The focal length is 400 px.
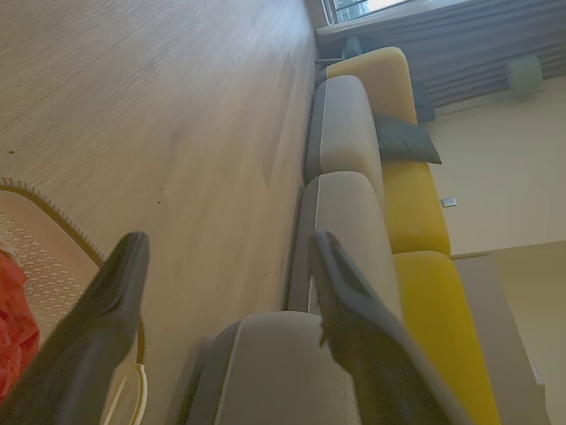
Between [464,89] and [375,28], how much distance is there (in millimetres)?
1073

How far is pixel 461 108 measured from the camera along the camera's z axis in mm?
3982

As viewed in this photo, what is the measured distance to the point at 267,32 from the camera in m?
2.052

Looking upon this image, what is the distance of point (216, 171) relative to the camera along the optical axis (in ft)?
3.814

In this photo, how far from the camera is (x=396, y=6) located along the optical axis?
385.3 centimetres

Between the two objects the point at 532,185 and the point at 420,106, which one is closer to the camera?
the point at 532,185

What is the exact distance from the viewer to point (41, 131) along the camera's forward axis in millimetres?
578

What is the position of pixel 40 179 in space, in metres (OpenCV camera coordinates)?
(-0.362, -0.050, 0.560)

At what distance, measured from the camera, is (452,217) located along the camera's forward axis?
2.918m

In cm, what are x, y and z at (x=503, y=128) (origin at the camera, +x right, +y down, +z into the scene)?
(185.6, -71.7, 355.9)

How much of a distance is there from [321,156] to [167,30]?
1.255 metres

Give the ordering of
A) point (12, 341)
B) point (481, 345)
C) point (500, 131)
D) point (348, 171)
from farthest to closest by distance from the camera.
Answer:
point (500, 131), point (481, 345), point (348, 171), point (12, 341)

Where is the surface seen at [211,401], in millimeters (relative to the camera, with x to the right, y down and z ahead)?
(-136, 350, 747)

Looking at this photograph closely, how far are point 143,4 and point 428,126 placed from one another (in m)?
3.393

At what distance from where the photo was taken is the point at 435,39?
377.9 cm

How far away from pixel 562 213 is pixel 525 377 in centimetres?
115.1

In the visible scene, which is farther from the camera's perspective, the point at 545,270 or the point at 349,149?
the point at 545,270

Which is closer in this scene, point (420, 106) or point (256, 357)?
point (256, 357)

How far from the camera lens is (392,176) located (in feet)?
9.130

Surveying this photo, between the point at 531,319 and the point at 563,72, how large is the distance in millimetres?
2600

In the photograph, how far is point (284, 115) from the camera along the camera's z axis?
6.651ft

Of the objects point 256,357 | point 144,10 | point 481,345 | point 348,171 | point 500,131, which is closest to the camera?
point 256,357

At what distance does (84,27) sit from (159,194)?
0.362 meters
